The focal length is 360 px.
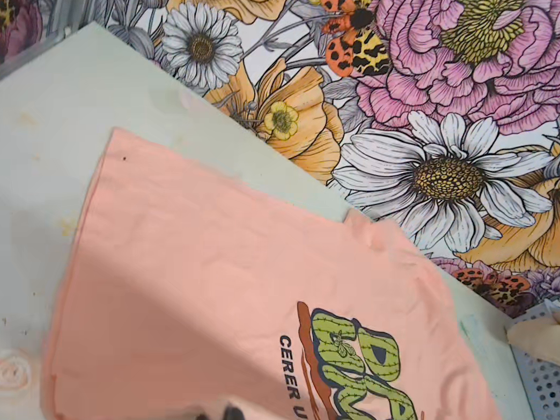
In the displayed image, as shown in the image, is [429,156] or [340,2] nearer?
[340,2]

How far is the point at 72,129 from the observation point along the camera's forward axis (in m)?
0.393

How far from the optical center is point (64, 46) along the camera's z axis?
461mm

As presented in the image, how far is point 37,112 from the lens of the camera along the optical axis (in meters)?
0.375

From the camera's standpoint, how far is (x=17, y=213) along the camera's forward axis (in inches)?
11.80

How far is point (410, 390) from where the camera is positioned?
49.0 cm

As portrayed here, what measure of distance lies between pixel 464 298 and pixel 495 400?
0.180m

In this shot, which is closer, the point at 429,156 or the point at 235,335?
the point at 235,335

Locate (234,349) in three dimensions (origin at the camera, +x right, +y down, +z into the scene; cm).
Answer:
(-4.9, 13.4, 36.3)

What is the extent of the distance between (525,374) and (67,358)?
74.0cm

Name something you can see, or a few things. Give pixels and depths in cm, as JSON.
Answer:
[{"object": "shirt", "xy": [192, 281], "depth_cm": 37.8}]

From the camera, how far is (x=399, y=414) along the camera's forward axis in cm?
45.1

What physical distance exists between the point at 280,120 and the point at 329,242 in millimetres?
208

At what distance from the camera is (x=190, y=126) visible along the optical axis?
531 millimetres

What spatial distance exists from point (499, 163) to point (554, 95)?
0.105 m

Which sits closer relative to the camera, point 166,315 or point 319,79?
point 166,315

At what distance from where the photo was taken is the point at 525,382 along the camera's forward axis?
680 mm

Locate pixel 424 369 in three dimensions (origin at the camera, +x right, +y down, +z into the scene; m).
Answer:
(0.196, 0.209, 0.535)
